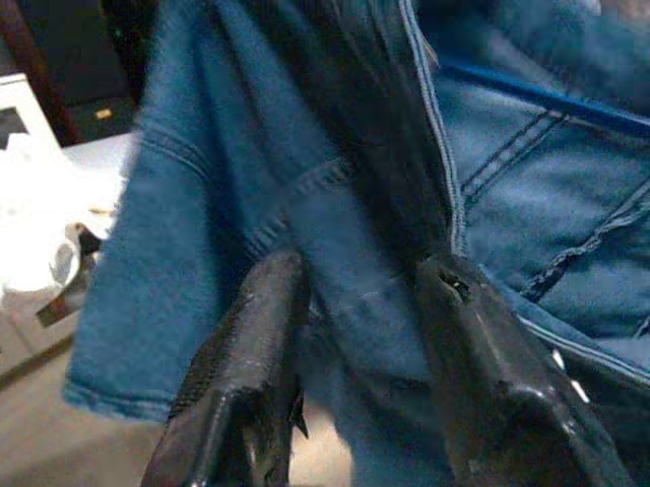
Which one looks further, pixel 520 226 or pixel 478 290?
pixel 520 226

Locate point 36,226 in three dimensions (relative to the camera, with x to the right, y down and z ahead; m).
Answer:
(-0.319, -0.024, 0.445)

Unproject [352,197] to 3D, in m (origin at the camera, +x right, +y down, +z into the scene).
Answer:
(0.009, -0.020, 0.162)

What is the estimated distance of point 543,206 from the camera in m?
0.171

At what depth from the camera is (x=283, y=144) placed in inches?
6.14

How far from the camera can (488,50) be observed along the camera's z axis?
0.586 feet

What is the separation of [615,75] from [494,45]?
0.049 meters

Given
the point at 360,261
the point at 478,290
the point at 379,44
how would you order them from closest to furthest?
1. the point at 478,290
2. the point at 379,44
3. the point at 360,261

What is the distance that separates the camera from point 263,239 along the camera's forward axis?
0.169 m

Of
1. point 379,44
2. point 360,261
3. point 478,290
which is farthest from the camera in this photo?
point 360,261

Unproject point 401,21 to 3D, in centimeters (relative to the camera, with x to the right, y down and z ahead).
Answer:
(1.9, -6.1, 11.0)

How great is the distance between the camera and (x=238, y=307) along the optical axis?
72mm

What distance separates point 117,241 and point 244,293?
8.6 cm

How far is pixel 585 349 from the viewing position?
144 millimetres

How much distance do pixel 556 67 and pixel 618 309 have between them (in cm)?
10.4

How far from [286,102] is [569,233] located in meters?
0.125

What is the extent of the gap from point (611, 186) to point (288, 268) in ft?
0.491

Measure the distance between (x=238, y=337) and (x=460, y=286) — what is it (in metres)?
0.041

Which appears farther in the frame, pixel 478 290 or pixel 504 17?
pixel 504 17

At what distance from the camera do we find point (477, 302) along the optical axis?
0.237ft

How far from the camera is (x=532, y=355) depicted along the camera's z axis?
63 mm

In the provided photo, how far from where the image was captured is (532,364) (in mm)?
61

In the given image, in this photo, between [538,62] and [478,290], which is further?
[538,62]
